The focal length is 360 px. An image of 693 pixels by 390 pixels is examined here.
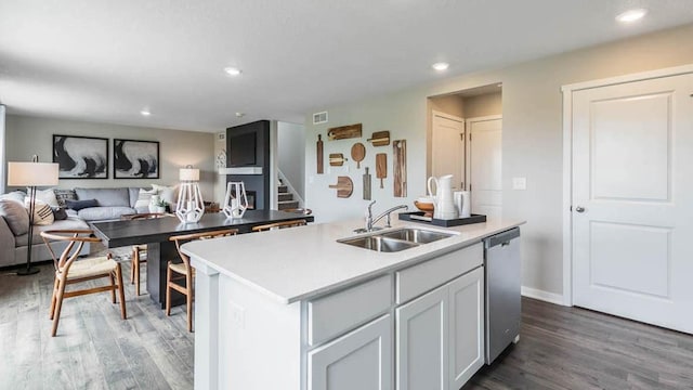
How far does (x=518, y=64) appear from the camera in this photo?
350cm

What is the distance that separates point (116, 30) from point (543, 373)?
373cm

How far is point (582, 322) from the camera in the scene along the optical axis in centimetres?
286

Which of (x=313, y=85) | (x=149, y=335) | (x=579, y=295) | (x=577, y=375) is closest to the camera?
(x=577, y=375)

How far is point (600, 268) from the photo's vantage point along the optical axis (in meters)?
3.05

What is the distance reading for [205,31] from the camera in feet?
8.89

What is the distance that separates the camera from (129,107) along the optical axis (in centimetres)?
566

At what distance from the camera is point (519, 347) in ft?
7.91

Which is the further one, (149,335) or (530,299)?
(530,299)

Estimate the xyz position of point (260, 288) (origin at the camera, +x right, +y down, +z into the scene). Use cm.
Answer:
(-27, 29, 111)

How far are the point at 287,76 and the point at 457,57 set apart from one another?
1779 mm

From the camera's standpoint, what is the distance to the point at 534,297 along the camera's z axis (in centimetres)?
343

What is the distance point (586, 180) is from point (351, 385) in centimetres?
291

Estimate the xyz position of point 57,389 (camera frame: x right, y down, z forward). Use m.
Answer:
(-1.56, 1.05, 1.93)

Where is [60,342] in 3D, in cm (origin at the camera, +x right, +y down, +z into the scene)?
(-198, 102, 246)

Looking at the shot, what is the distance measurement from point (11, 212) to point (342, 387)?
501cm

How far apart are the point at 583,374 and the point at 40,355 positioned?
335cm

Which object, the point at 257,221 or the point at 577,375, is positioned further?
the point at 257,221

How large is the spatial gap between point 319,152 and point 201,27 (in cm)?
319

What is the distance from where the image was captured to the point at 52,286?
370 cm

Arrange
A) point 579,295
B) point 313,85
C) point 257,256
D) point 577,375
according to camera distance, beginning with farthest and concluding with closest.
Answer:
point 313,85 > point 579,295 > point 577,375 > point 257,256

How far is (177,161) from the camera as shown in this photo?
8.49m

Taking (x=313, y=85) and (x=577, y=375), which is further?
(x=313, y=85)
